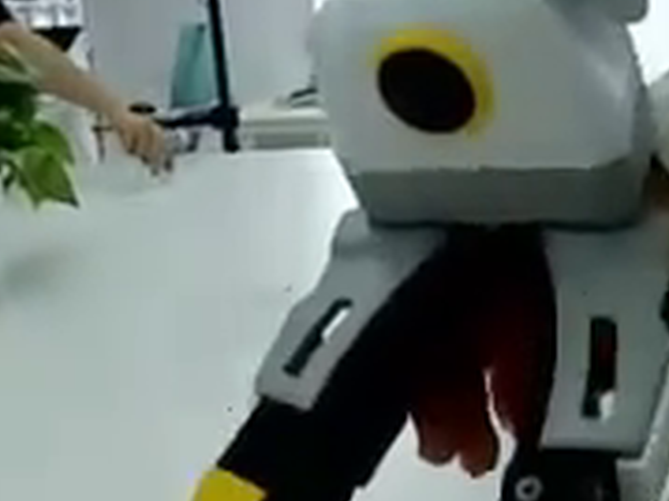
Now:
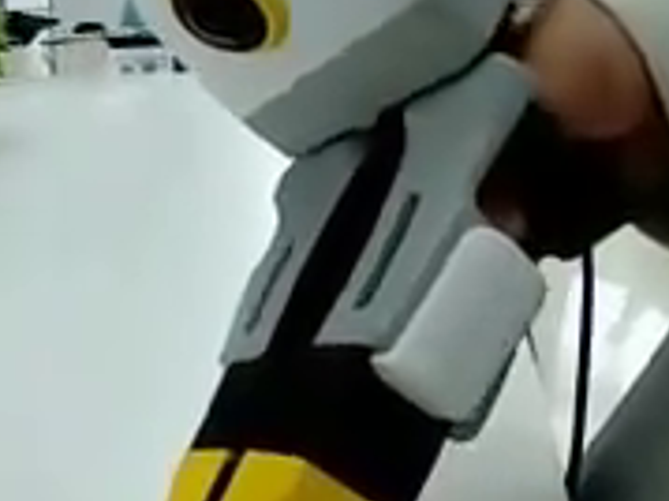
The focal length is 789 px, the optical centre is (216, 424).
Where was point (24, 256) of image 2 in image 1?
[121, 400]
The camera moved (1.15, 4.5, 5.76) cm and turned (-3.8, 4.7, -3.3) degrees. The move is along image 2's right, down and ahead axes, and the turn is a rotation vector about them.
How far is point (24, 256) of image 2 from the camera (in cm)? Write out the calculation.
In image 1: (121, 400)
Lens distortion: too large to triangulate
Depth by eye ≈ 45.1 cm
